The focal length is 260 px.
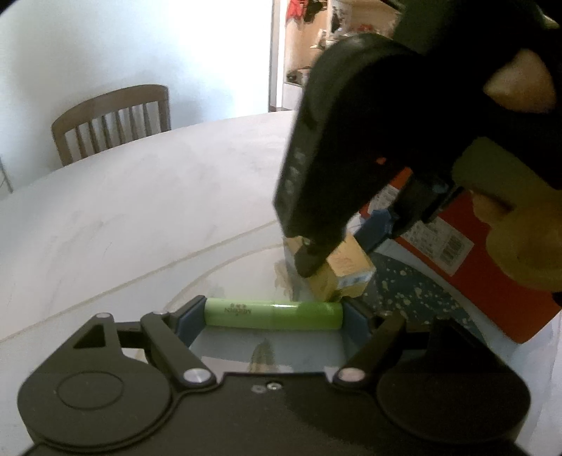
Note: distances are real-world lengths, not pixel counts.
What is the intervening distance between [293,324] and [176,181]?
268 mm

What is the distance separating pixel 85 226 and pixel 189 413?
29.5 centimetres

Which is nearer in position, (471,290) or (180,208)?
(471,290)

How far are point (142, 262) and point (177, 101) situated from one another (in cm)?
89.2

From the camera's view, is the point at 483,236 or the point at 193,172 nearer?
the point at 483,236

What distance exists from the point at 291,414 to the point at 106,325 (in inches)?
2.88

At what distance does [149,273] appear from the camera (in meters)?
0.20

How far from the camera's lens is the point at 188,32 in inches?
27.58

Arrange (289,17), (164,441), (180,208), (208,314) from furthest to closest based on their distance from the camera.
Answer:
(289,17), (180,208), (208,314), (164,441)

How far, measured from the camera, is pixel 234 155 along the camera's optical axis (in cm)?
38.5

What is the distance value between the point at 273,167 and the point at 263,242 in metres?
0.16

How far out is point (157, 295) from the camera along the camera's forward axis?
0.610ft

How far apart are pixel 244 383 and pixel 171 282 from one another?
0.16m

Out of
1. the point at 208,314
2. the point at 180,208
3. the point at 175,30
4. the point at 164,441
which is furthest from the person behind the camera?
the point at 175,30

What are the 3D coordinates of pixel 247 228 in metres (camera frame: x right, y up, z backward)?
(-0.032, 0.009, -0.254)

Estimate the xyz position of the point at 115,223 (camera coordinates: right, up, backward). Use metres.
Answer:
(-0.185, 0.015, -0.251)

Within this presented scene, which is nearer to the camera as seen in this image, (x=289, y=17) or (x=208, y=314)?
(x=208, y=314)

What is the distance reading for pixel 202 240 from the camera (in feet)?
0.78

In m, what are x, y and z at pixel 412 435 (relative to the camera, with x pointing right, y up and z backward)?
(0.027, -0.041, -0.036)

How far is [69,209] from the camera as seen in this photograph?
26.9cm

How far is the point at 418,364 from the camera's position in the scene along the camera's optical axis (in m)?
0.06

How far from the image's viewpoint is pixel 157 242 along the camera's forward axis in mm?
233

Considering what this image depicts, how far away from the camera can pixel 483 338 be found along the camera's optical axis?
0.15 m
